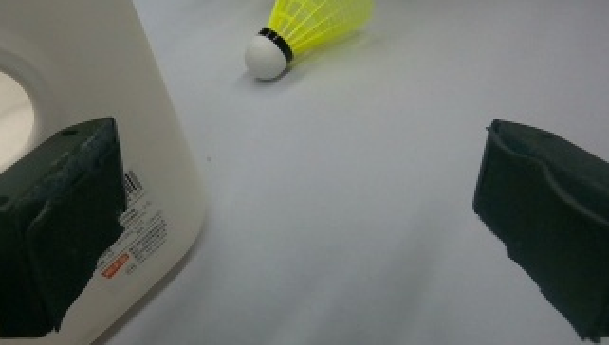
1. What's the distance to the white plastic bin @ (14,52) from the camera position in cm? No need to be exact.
approximately 9 centimeters
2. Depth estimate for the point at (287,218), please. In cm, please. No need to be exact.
approximately 17 centimeters
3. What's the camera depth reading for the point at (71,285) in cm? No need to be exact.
approximately 7 centimeters
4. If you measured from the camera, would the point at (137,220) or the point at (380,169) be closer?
the point at (137,220)
